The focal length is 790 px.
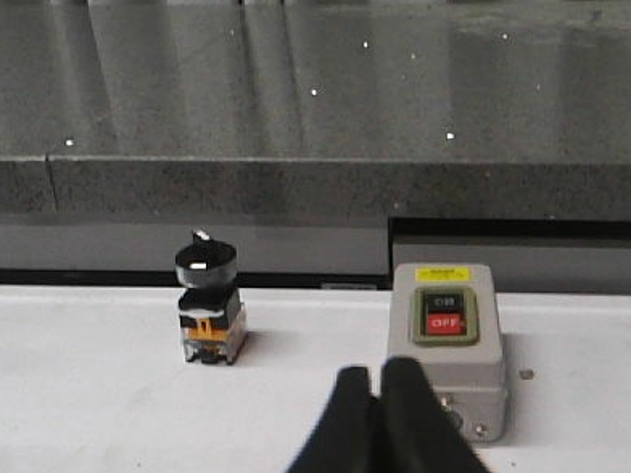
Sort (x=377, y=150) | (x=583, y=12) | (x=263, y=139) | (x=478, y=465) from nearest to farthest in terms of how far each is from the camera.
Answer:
1. (x=478, y=465)
2. (x=377, y=150)
3. (x=263, y=139)
4. (x=583, y=12)

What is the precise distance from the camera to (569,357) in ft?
1.492

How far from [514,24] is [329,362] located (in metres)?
0.557

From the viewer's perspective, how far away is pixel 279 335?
498 mm

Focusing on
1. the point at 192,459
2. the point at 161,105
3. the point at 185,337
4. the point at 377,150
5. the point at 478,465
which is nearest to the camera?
the point at 478,465

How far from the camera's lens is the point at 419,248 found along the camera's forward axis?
0.532 m

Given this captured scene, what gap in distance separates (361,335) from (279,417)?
87 mm

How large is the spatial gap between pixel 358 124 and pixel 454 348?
0.748ft

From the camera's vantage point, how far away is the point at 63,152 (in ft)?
1.771

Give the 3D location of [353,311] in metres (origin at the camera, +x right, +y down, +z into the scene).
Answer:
(0.025, 0.049, 0.518)

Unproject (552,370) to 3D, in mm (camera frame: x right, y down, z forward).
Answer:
(134, 76, 445)

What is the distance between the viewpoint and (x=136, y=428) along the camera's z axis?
0.428 metres

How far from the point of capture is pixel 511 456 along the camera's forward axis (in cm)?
38.7

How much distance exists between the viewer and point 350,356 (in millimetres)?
473

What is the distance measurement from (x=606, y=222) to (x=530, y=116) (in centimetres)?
10.3

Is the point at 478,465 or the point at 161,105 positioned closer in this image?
the point at 478,465

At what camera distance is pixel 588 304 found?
505 mm

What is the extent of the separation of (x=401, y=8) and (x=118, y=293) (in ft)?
1.971

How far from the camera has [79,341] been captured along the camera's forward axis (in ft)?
1.668

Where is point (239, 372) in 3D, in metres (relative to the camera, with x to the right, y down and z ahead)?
(-0.044, 0.078, 0.466)

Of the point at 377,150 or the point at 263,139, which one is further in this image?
the point at 263,139

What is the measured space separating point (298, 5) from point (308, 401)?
2.414 feet

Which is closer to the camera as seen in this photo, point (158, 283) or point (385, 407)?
point (385, 407)
